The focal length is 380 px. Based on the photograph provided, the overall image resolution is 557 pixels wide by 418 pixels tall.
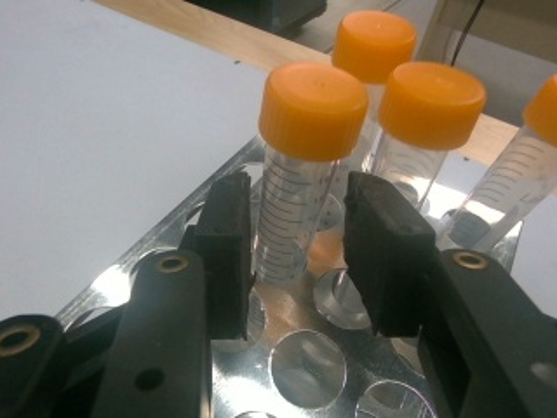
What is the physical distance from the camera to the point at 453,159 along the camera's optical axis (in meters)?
0.27

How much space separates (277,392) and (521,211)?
85 millimetres

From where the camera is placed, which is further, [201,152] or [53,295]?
[201,152]

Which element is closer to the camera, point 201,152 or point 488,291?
point 488,291

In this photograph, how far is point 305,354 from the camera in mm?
97

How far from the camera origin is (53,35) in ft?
1.10

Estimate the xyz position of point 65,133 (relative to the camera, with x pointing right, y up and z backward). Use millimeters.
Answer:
(-144, 51, -252)

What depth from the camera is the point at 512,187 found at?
0.11 metres

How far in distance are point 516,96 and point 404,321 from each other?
1968mm

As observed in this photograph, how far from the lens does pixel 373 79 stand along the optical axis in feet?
0.32

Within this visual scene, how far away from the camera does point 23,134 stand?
0.25 meters

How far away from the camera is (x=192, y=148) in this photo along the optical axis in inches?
9.92

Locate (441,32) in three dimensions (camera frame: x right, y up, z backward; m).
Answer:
(0.560, 0.609, -1.308)

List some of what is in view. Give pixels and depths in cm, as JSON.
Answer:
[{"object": "metal rack", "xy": [295, 347], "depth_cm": 9.8}]

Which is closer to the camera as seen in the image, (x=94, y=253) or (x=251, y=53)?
(x=94, y=253)

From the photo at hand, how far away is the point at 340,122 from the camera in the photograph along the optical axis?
69 mm

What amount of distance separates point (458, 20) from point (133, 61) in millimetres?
1271

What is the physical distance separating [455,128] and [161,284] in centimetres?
6.5
